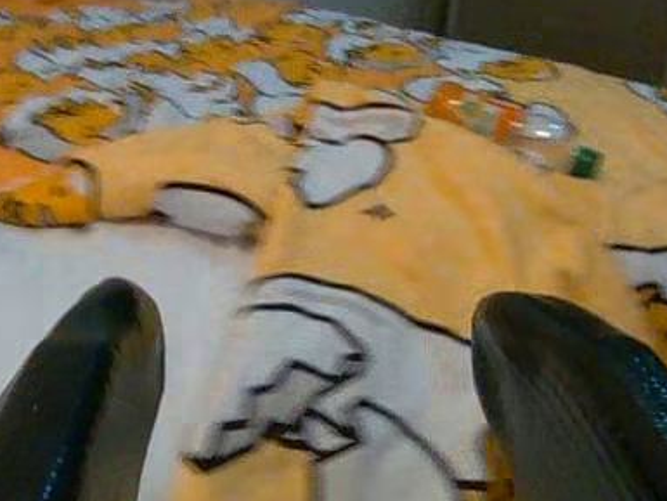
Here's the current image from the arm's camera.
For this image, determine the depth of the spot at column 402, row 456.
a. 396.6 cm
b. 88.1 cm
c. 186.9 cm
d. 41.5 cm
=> d. 41.5 cm
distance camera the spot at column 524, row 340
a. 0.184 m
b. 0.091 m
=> b. 0.091 m
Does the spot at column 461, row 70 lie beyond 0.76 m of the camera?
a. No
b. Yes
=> b. Yes
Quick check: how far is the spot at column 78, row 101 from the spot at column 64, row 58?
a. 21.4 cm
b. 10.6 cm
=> a. 21.4 cm
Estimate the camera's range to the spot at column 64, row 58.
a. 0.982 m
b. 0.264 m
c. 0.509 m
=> a. 0.982 m
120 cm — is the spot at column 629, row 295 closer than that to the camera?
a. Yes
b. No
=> a. Yes
